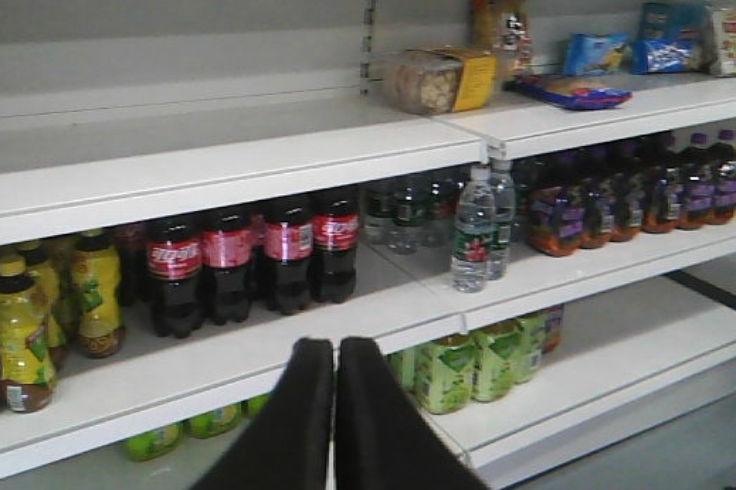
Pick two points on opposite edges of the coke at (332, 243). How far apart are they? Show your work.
Actual size ≈ 7.0 cm
Opposite edges: (314, 243), (357, 244)
Size in the image = √((357 − 314)² + (244 − 243)²) = 43 px
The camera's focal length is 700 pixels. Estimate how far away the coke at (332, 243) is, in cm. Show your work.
Distance from the camera = focal length × actual size / size in the image = 700 × 7.0 / 43 = 114.0 cm
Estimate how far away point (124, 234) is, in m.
1.009
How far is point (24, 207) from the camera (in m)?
0.752
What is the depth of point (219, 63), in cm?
114.5
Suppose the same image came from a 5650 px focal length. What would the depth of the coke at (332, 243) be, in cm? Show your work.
Distance from the camera = focal length × actual size / size in the image = 5650 × 7.0 / 43 = 919.8 cm
